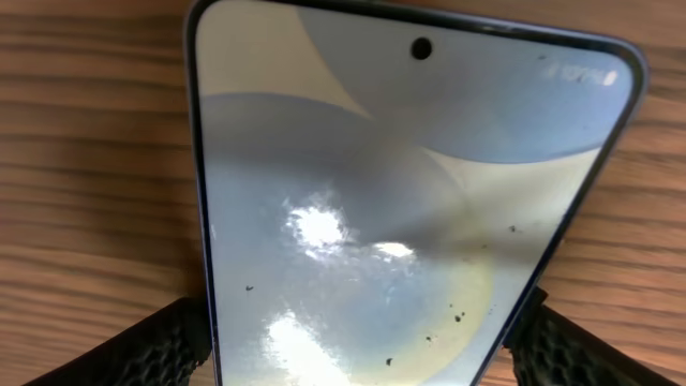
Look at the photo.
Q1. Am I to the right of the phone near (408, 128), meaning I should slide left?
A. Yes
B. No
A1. B

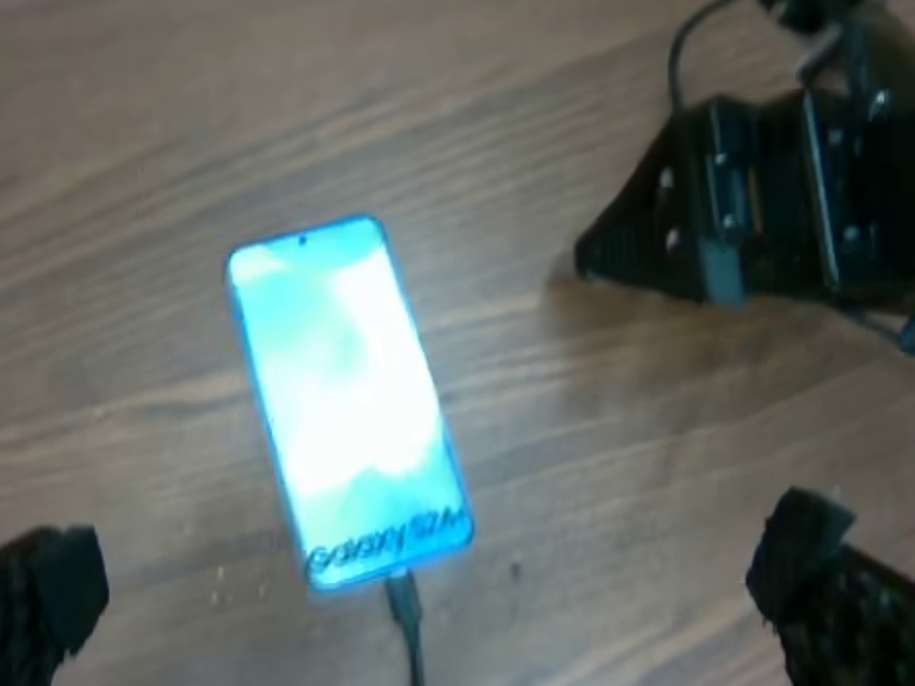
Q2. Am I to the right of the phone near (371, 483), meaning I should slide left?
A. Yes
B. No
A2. A

